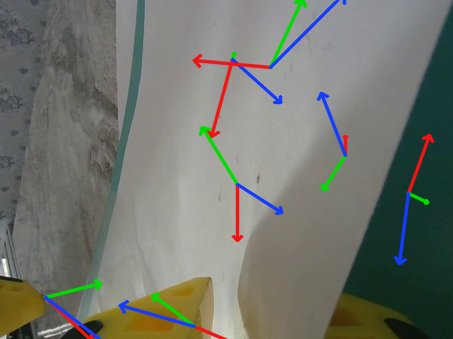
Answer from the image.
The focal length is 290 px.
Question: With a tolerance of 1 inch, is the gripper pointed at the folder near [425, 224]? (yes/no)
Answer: No.

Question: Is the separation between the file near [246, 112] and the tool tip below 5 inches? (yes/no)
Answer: Yes.

